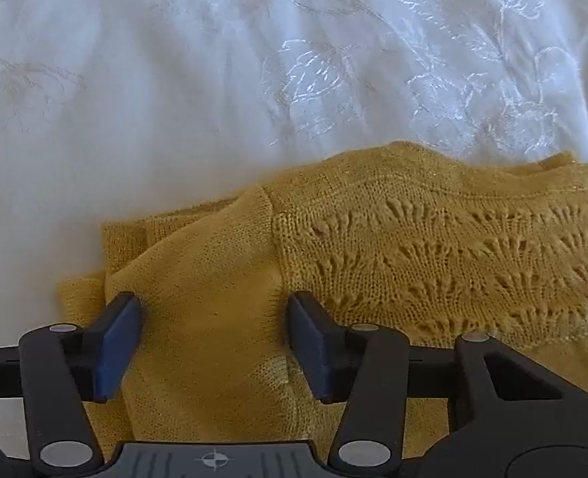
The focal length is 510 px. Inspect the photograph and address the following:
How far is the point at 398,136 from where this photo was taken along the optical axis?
0.608 feet

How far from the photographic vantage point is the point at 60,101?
0.540 ft

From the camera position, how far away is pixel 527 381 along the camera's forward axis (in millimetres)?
86

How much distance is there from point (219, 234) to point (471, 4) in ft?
0.624

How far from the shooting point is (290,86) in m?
0.184

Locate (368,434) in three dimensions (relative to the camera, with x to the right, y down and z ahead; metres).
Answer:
(0.012, 0.029, 0.071)

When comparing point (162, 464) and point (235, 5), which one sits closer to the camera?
point (162, 464)

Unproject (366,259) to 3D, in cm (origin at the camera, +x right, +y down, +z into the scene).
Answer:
(2.1, 0.6, 14.3)

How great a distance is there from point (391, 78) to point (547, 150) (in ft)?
0.263

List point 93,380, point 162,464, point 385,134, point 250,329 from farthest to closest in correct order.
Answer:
point 385,134, point 250,329, point 93,380, point 162,464

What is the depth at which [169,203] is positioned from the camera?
15.9 centimetres

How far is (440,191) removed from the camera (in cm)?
15.5

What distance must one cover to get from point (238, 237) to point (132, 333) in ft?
0.126

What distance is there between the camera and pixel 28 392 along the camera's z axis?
0.237 feet

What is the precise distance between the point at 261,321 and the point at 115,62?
11.5 cm

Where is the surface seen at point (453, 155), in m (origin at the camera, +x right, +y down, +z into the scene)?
(0.064, -0.032, 0.191)

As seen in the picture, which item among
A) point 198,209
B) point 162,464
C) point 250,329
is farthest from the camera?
point 198,209

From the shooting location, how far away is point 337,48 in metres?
0.196

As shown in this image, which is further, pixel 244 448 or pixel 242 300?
pixel 242 300

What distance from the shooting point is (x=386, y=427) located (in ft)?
0.237

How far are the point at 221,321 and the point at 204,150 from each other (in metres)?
0.064

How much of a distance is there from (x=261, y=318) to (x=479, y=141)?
123mm
